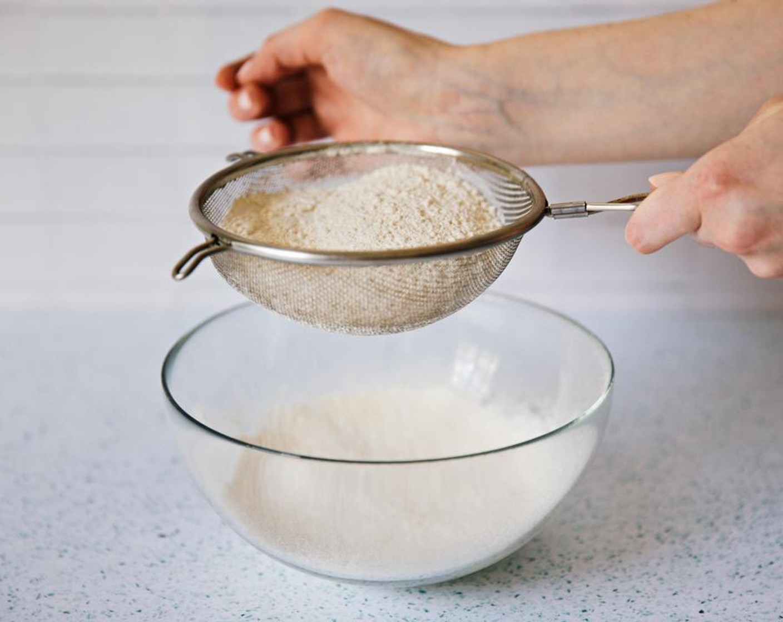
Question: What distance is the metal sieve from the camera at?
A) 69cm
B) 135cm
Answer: A

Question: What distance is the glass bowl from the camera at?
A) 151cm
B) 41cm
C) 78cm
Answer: C

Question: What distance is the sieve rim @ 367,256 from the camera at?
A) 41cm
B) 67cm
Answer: B

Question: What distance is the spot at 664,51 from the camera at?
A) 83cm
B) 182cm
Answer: A

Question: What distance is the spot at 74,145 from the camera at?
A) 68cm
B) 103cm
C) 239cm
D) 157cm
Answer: B

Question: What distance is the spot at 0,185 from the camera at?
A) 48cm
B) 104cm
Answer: B

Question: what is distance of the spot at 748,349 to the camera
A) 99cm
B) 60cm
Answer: A

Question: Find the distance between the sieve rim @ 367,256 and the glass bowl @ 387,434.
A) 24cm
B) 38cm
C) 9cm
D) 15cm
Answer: D

